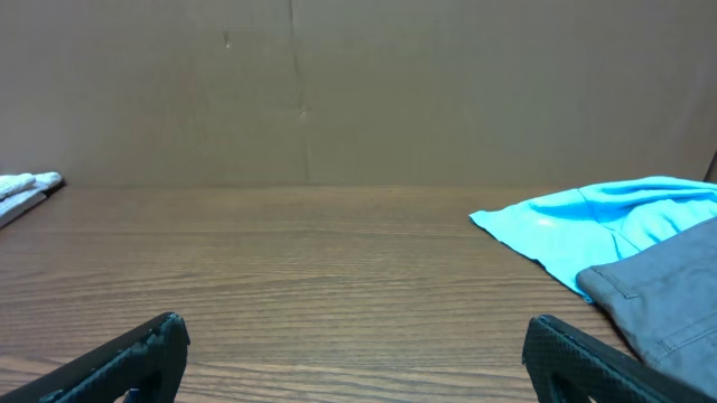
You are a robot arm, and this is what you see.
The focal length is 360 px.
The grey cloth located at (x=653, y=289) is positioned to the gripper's right.
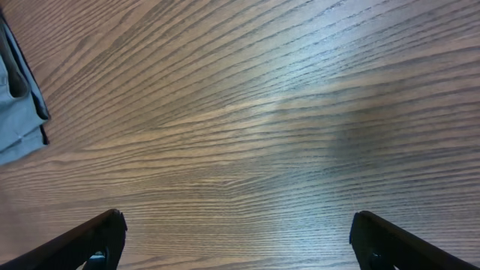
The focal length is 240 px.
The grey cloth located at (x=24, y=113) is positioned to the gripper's left.
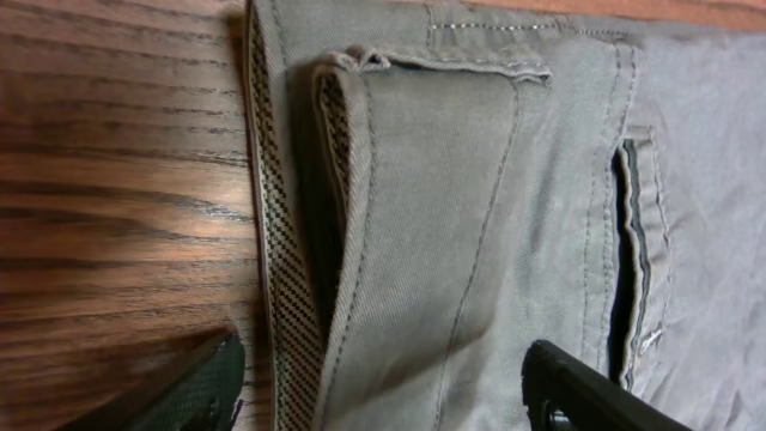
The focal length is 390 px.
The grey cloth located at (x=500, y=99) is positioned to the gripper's right.
